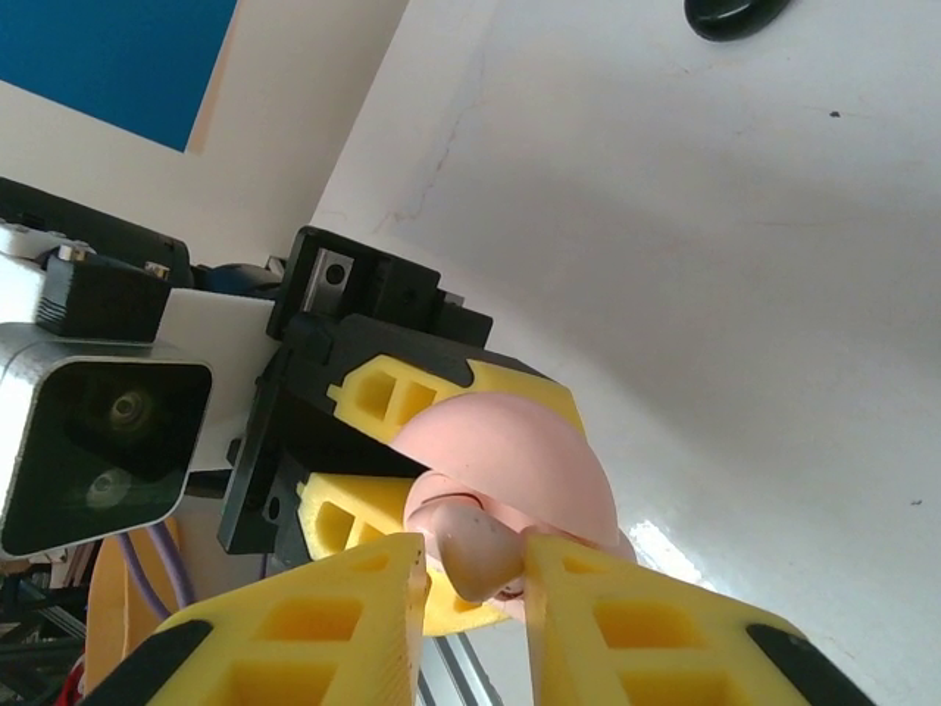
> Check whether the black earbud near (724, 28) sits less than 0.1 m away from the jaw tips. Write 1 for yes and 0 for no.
0
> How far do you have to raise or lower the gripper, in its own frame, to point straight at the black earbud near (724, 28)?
Up: 8.8 cm.
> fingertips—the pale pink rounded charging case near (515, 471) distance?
Approximately 1.6 cm.
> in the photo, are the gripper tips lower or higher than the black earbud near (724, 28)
Lower.
